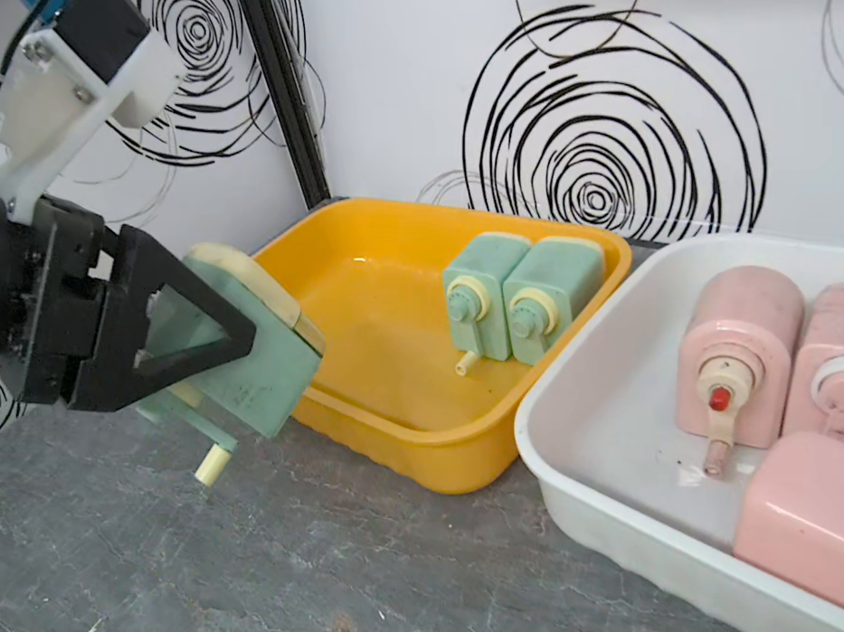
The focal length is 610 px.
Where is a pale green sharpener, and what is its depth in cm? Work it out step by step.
Position in the image: (553, 283)
Edge pixels: (510, 337), (586, 241)
Size in pixels = √((586 - 510)² + (337 - 241)²) = 122 px
Actual size ≈ 8.8 cm
Distance from the camera = focal length · actual size / size in pixels = 610 · 8.8 / 122 = 44.0 cm
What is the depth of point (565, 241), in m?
0.455
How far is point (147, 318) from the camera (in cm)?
23.4
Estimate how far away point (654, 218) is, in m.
0.600
